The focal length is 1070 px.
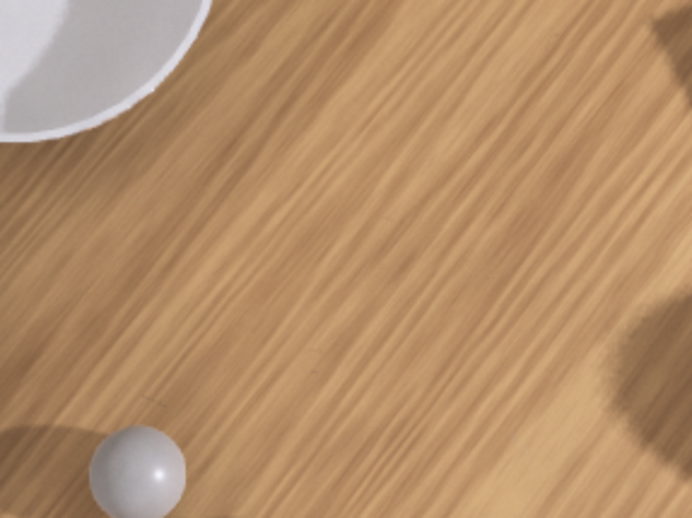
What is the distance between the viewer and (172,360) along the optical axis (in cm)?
34.2

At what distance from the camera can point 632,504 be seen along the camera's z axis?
325 millimetres

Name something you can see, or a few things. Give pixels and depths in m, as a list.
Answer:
- ball [138,475]: 0.301 m

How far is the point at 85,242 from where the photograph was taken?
356mm

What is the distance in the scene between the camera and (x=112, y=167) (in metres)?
0.364

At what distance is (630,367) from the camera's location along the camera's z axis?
1.110 ft

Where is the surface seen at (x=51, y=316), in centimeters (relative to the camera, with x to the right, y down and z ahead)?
(-9.8, 1.9, 34.7)

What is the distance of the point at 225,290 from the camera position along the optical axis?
0.349 metres

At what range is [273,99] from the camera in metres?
0.371

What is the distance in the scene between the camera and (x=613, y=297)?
34.5 centimetres
